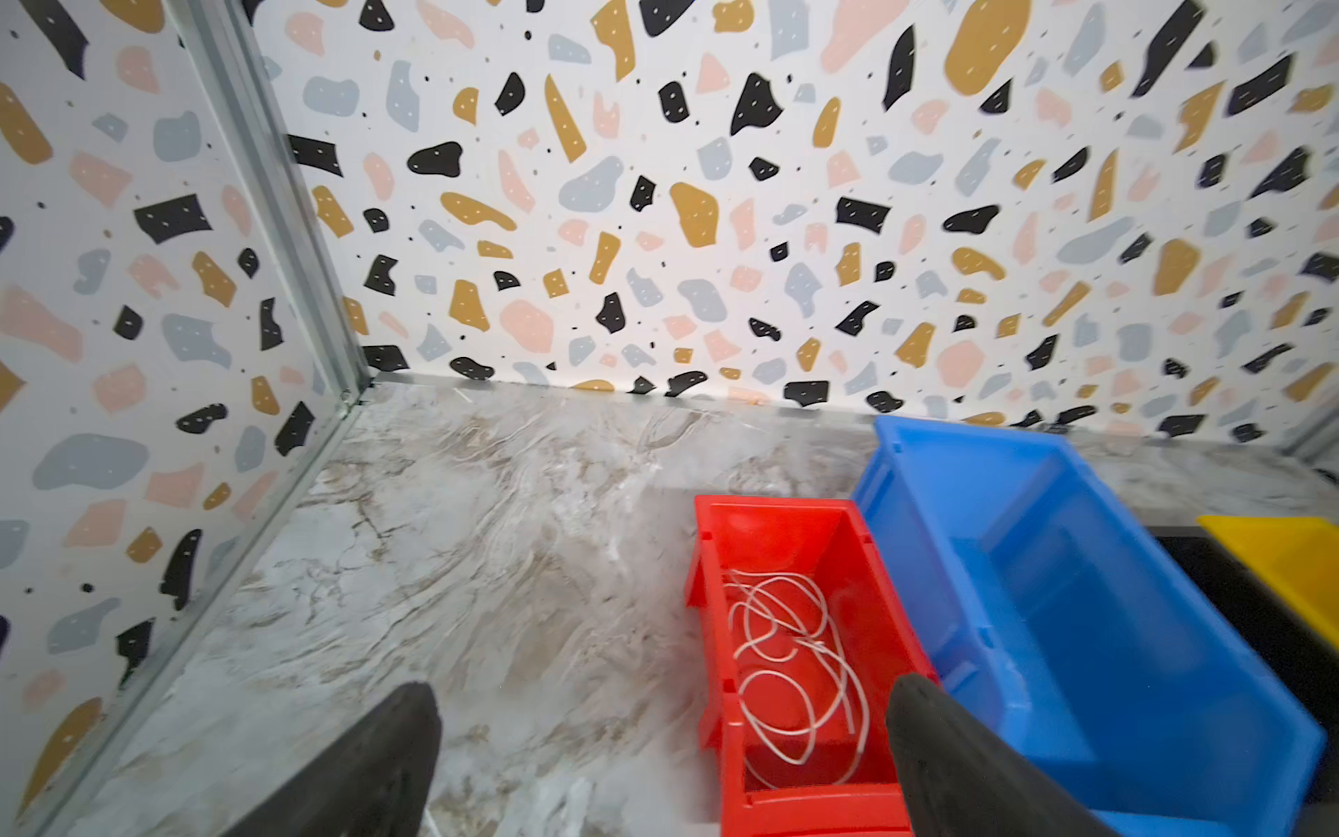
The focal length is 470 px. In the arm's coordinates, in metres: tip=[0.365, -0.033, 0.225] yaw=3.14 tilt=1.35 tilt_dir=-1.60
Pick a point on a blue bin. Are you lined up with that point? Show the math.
Blue bin: pixel (1081, 646)
Spot straight below the gripper: below the image
Error right in the image ~ 0.315 m
Error up in the image ~ 0.120 m
Image right, in the arm's axes = (cos(yaw), sin(yaw)) = (cos(3.14), sin(3.14)) = (-1.000, 0.002)
Image up, in the arm's axes = (-sin(yaw), cos(yaw)) = (-0.002, -1.000)
Move = error right * image right + error up * image up = 0.315 * (-1.000, 0.002) + 0.120 * (-0.002, -1.000) = (-0.315, -0.119) m
New position = tip + move = (0.365, -0.033) + (-0.315, -0.119) = (0.050, -0.152) m
Length of the move = sqrt((-0.315)**2 + (-0.119)**2) = 0.337 m
Lined up (within 0.02 m)? 0.337 >= 0.02, so no
